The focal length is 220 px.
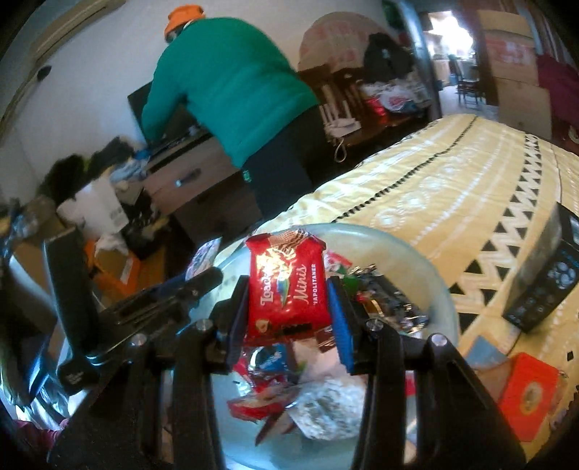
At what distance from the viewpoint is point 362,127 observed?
141.0cm

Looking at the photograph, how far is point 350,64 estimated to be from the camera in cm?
146.1

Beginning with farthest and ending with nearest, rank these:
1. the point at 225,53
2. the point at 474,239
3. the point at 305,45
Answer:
the point at 305,45
the point at 225,53
the point at 474,239

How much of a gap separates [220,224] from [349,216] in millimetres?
807

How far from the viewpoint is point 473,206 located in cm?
39.1

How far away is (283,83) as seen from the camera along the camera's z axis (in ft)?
1.76

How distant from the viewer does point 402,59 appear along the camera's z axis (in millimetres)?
1287

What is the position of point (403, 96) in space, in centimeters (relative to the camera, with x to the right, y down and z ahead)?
(95.3, -107.2, 136.5)

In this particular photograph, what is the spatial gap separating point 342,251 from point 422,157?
1.718 ft

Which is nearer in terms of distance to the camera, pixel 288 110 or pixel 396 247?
pixel 396 247

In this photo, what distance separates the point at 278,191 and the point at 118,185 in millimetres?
901

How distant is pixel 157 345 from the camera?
68 mm

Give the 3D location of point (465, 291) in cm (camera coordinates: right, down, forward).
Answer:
(30.5, 10.5, 27.3)

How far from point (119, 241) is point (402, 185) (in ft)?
3.53

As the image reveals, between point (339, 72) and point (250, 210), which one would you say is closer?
point (250, 210)

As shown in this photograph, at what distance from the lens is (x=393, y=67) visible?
4.391 feet

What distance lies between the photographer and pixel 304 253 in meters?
0.12

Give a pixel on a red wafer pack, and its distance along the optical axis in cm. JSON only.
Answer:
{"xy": [285, 289], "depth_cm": 11.2}
